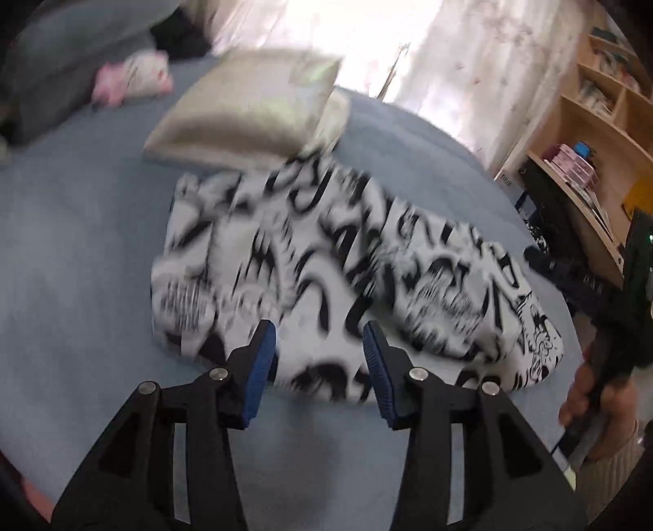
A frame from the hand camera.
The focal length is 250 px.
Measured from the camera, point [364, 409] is 8.0 in away.
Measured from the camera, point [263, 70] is 14.7 in away.
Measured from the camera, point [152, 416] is 2.2 in away.
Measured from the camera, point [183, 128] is 12.3 in away.
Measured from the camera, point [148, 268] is 8.9 in away.
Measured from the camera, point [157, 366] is 6.7 in away.
